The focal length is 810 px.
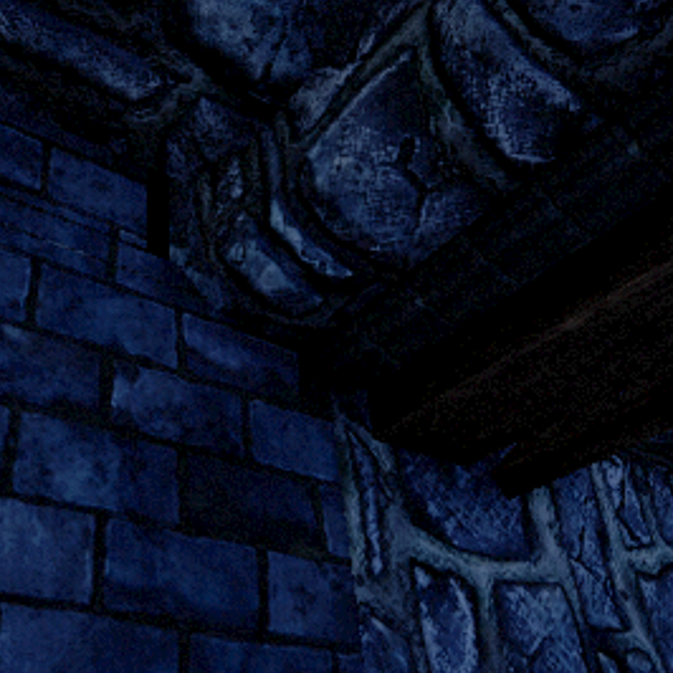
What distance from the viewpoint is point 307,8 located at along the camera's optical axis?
5.91ft

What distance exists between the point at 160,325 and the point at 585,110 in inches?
39.2

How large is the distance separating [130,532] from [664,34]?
1.31m

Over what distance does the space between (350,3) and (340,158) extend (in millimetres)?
361

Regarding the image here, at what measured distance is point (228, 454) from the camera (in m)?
1.82

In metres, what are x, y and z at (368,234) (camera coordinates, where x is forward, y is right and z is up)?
(1.82, 0.05, 0.23)

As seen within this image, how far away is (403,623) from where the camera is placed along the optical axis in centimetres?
191

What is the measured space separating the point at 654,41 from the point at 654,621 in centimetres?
179

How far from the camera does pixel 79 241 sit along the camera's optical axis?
1.83m

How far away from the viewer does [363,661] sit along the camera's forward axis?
178cm

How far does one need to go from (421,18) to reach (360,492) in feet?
3.58

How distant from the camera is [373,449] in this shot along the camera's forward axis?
215cm

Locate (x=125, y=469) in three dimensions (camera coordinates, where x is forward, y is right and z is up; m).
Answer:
(1.61, -0.44, -0.27)

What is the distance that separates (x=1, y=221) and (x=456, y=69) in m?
1.00

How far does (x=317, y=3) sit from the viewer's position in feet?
5.89

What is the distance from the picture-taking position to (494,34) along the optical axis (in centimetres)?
151

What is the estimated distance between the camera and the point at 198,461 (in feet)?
5.74

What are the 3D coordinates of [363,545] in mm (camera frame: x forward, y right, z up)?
(1952, 46, -492)
